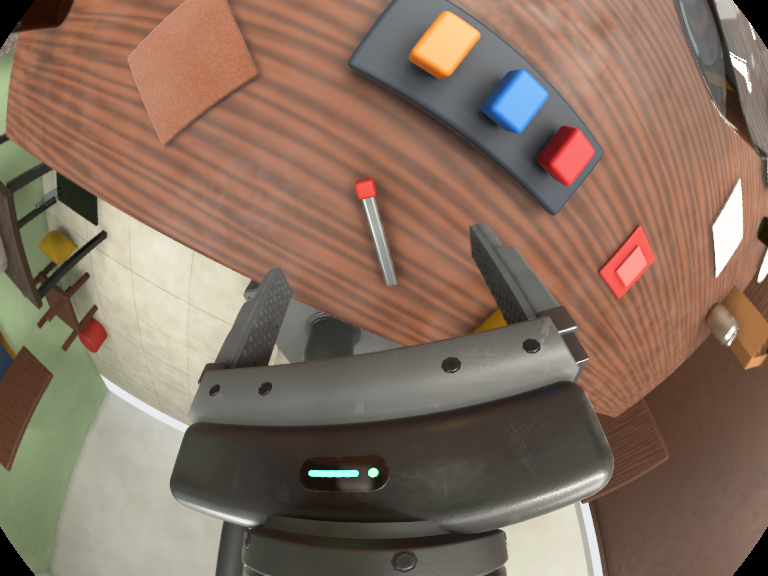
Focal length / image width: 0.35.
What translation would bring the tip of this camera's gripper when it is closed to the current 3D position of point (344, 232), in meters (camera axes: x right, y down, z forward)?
(-0.028, -0.031, 0.072)

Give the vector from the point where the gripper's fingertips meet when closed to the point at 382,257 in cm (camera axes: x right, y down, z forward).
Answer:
(0.4, -1.0, 7.4)

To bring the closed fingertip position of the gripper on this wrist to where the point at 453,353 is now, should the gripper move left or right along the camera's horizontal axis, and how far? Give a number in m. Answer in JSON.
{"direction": "right", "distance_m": 0.022}

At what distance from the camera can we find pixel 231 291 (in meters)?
1.199

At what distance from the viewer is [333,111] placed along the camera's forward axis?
16.5cm

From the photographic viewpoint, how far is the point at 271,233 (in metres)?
0.224

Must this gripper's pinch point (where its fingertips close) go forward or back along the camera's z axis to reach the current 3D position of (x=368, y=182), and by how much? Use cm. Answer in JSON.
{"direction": "forward", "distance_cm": 3.3}

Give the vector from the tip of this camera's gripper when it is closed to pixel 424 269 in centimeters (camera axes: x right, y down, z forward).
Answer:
(4.3, -0.1, 9.6)

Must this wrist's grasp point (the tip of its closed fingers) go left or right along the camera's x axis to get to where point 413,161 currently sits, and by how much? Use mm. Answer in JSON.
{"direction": "right", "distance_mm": 28}

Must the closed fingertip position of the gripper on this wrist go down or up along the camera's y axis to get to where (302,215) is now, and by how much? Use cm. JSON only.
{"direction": "up", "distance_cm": 4.5}

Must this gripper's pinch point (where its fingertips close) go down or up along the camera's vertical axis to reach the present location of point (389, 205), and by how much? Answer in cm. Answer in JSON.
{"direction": "up", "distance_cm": 5.0}

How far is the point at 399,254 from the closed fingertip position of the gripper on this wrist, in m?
0.089

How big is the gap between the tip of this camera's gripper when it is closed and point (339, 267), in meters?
0.100

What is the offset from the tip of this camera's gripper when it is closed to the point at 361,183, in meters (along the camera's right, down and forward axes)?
(-0.011, -0.060, 0.034)

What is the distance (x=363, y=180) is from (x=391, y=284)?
96 millimetres

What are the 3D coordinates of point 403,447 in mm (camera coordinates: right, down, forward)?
(4, 32, 48)

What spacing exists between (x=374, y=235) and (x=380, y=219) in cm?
1.4

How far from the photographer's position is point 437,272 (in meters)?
0.252

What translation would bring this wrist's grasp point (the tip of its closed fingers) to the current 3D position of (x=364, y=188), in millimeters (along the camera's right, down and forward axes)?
(-9, -57, 35)
